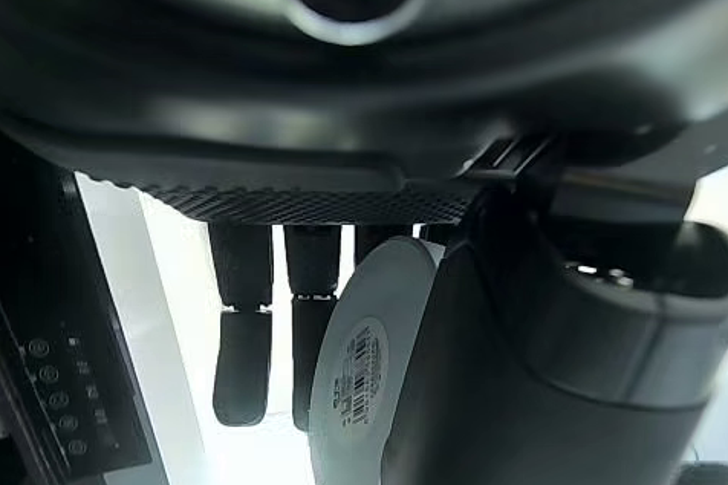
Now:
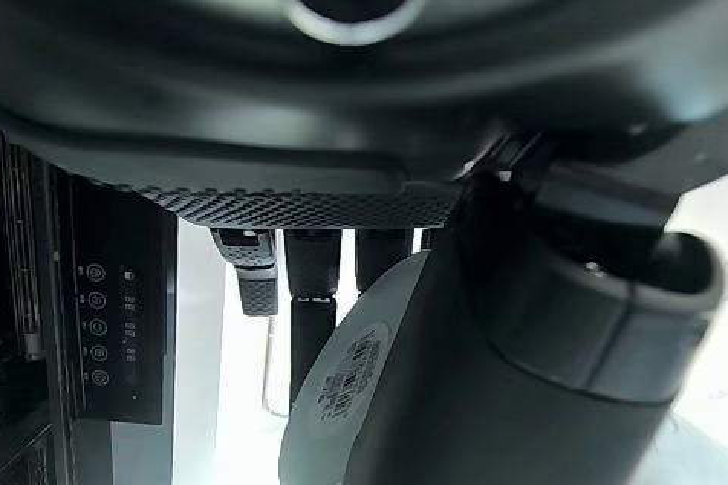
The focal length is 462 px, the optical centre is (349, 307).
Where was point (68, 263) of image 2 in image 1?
[8, 347]
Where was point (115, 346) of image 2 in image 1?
[83, 411]
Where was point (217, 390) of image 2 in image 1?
[197, 424]
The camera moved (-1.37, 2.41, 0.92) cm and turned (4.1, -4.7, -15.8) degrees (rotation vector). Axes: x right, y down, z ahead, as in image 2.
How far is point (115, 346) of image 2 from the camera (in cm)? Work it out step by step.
In image 1: (83, 411)
Lens distortion: small
Corrected for the turn = (83, 411) rotated by (-4.1, 4.7, 15.8) degrees = (106, 371)
Parallax in y = 371 − 346 = 25 px
Pixels from centre = 371 − 307 = 64 px
Depth = (focal length × move down − pixels from centre × move ahead) ÷ parallax = (462 × 2.41 − 64 × 0.92) ÷ 25 = (1113.42 − 58.88) ÷ 25 = 1054.54 ÷ 25 = 42.2 cm
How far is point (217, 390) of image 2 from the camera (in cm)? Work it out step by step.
In image 1: (197, 424)
Lens distortion: small
Corrected for the turn = (197, 424) rotated by (-4.1, 4.7, 15.8) degrees = (205, 415)
Parallax in y = 415 − 390 = 25 px
Pixels from centre = 415 − 307 = 108 px
Depth = (focal length × move down − pixels from centre × move ahead) ÷ parallax = (462 × 2.41 − 108 × 0.92) ÷ 25 = (1113.42 − 99.36) ÷ 25 = 1014.06 ÷ 25 = 40.6 cm
